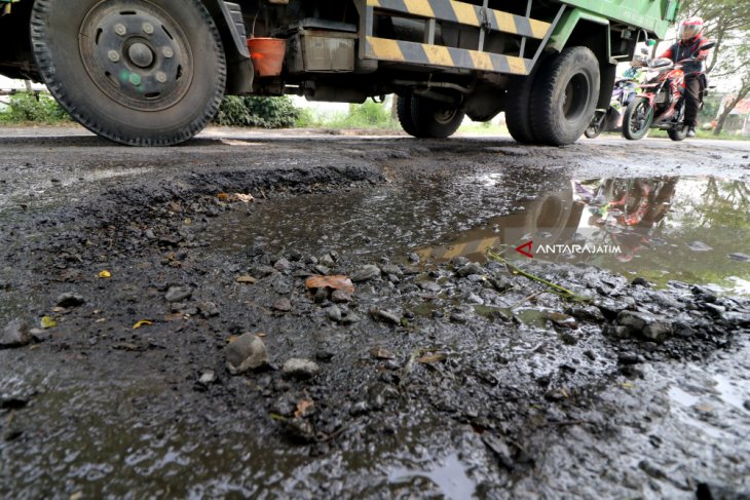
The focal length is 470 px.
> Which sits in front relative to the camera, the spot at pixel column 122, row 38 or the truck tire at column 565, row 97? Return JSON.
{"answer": "spot at pixel column 122, row 38"}
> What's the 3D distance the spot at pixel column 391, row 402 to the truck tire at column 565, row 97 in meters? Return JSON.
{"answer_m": 3.31}
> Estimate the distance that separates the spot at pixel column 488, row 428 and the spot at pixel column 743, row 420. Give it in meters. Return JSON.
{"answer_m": 0.71}
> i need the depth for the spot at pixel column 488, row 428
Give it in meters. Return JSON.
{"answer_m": 1.27}
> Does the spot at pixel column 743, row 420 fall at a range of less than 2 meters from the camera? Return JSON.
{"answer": true}
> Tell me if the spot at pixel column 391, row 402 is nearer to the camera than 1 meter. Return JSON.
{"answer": false}
